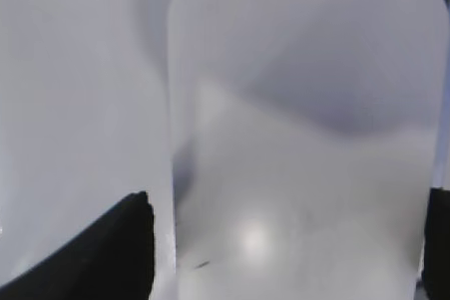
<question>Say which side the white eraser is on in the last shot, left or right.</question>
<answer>right</answer>
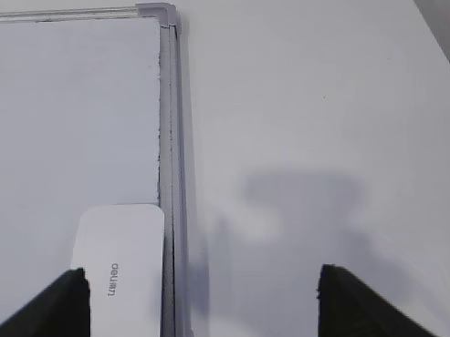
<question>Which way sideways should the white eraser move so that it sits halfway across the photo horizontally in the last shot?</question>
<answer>right</answer>
